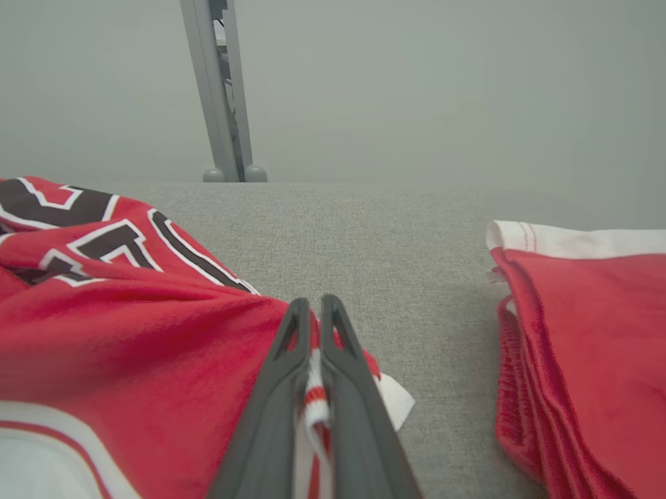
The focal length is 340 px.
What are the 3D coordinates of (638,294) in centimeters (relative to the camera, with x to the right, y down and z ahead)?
(13.1, 2.0, 15.0)

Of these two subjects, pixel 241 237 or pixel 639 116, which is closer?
pixel 241 237

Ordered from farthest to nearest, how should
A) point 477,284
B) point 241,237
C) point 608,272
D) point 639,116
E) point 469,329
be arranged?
point 639,116
point 241,237
point 477,284
point 469,329
point 608,272

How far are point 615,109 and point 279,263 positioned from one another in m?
0.637

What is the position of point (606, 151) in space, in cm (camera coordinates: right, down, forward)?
(46.4, -16.6, 61.1)

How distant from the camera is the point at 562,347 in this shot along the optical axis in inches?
4.80

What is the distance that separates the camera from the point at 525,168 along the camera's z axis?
628 mm

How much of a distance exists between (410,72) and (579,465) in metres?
0.545

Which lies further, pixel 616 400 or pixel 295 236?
pixel 295 236

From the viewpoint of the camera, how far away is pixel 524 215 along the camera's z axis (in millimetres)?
289

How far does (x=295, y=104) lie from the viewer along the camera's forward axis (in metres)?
0.554

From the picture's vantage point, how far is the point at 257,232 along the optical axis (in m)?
0.251

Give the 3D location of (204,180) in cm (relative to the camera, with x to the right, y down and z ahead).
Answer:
(-23.1, -12.3, 60.9)

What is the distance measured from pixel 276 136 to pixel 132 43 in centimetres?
23.8

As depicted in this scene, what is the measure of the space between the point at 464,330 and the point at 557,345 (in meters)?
0.066

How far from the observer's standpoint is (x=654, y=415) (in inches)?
4.60

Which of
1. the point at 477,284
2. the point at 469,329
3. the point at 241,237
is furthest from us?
the point at 241,237

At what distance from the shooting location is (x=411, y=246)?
24.8cm

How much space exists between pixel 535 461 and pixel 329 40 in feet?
1.774

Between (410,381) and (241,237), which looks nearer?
(410,381)

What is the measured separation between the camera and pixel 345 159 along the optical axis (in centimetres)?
61.3

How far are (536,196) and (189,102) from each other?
0.495 m

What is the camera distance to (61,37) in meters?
0.471
